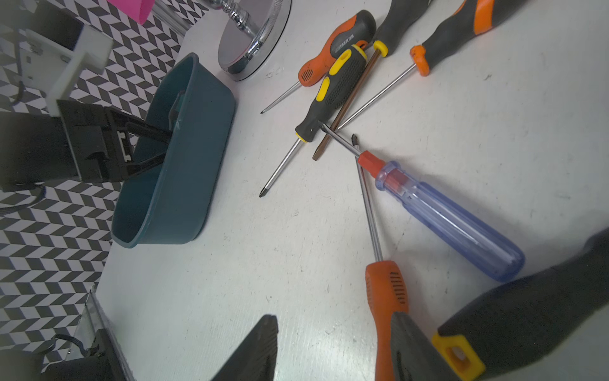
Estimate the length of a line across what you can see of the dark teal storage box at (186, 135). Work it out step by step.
Physical size ~ 19.6 cm
Opposite edges: (149, 243), (209, 72)
Size in pixels = sqrt((209 - 149)**2 + (243 - 72)**2) = 181 px
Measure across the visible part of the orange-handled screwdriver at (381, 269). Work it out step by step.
Physical size ~ 1.8 cm
Opposite edges: (365, 271), (398, 267)
Size in pixels = sqrt((398 - 365)**2 + (271 - 267)**2) = 33 px
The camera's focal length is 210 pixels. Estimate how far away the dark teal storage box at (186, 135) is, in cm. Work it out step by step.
Distance = focal length * physical size / size in pixels = 210 * 19.6 / 181 = 22.7 cm
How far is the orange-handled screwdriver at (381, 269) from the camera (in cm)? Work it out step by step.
Distance = focal length * physical size / size in pixels = 210 * 1.8 / 33 = 11.5 cm
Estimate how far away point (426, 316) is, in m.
0.114
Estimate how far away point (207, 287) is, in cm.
23.9
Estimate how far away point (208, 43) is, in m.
0.450
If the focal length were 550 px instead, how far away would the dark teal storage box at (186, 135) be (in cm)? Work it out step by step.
Distance = focal length * physical size / size in pixels = 550 * 19.6 / 181 = 59.6 cm
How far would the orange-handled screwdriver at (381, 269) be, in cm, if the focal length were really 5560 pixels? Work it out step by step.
Distance = focal length * physical size / size in pixels = 5560 * 1.8 / 33 = 303.3 cm
